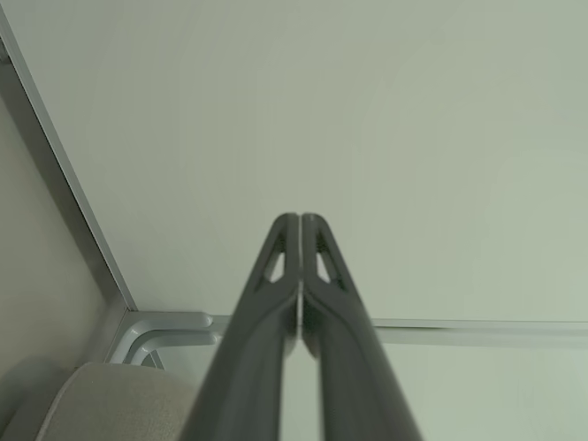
From this vantage point, how far off is the point at 85,391? around 62.6 cm
From this vantage point, how far off is the point at 584,11? around 47.6 cm
From this vantage point, how far off is the point at 288,61? around 55.2 cm
From this vantage point, how far off is the point at 508,272? around 76.9 cm
From this vantage point, how far off is the point at 570,229? around 68.8 cm
From this vantage point, how far off is the point at 587,423? around 107.4 cm
